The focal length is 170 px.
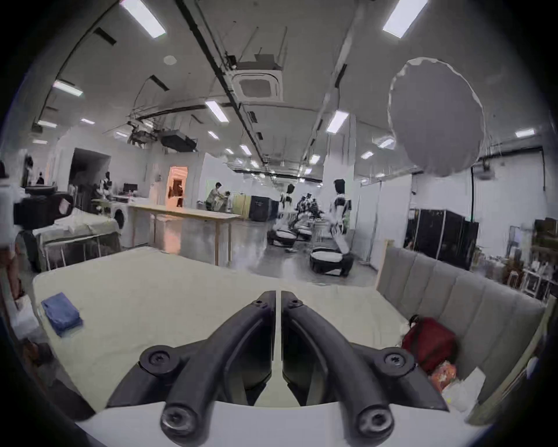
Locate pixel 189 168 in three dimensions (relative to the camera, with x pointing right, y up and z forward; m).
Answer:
(-4.126, 2.550, 6.627)

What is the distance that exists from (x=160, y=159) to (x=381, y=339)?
9.18 metres

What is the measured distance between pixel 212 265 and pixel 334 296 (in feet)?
2.90

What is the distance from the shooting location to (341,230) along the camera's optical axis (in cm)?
253.2

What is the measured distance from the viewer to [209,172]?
7.11m

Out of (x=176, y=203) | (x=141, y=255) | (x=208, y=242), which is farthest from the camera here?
(x=176, y=203)

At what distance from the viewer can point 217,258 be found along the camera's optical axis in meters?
1.99

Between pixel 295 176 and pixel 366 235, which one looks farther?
pixel 295 176

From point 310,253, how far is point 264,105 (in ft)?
20.53

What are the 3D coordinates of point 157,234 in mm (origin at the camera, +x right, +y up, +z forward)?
(-3039, -261, 3405)

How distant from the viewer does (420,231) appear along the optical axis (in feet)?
10.46

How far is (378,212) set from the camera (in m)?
2.95

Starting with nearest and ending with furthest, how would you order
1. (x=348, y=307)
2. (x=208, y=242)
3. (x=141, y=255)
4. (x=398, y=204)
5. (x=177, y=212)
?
(x=348, y=307) → (x=141, y=255) → (x=177, y=212) → (x=398, y=204) → (x=208, y=242)

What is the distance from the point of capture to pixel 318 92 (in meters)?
4.41

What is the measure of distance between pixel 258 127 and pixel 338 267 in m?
8.03

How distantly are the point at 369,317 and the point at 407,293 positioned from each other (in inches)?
10.42

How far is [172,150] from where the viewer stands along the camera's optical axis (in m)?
6.60

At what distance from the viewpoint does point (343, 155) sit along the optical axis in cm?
566.6

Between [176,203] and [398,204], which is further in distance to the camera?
[176,203]

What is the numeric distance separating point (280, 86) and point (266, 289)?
133.19 inches

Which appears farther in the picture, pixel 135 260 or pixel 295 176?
pixel 295 176

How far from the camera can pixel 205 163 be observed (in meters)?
6.65

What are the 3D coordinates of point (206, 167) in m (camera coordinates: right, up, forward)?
(-3.316, 2.579, 6.796)
